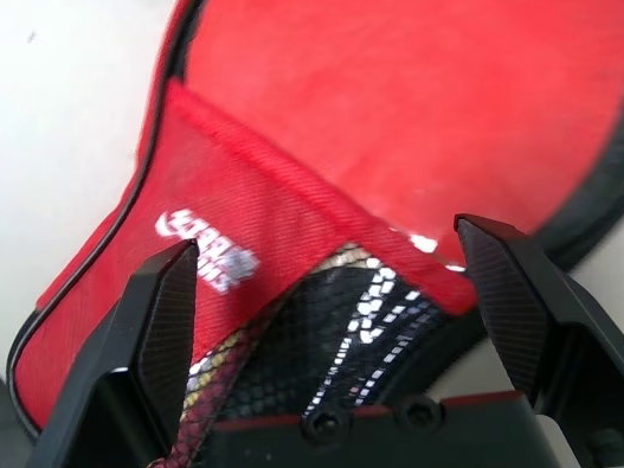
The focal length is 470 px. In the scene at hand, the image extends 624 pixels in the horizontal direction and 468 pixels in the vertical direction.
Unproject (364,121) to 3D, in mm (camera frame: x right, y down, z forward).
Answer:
(19, -40, 166)

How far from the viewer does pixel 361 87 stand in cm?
16.6

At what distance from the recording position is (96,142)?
0.568ft

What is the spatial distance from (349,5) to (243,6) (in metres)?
0.040

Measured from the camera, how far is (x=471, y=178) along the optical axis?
161 millimetres

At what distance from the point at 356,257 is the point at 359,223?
1.2 centimetres

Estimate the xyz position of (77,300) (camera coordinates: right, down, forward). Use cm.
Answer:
(-8.1, 2.3, 16.4)

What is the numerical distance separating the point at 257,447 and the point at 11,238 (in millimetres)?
153

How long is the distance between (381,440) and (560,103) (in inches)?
5.65

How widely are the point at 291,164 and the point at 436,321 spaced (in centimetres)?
7.0

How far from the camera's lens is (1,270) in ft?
0.567

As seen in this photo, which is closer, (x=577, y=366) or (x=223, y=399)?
(x=577, y=366)

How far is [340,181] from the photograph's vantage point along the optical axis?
0.163m

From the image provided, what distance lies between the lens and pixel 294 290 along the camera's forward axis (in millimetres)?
152

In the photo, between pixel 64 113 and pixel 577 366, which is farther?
pixel 64 113

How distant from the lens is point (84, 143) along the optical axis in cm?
17.3

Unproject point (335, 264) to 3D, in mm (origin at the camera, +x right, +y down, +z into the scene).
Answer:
(8, 10, 150)

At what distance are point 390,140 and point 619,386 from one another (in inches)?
4.35

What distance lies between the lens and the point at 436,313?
147 mm

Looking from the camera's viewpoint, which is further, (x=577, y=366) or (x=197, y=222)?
(x=197, y=222)

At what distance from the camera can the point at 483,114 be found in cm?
16.1
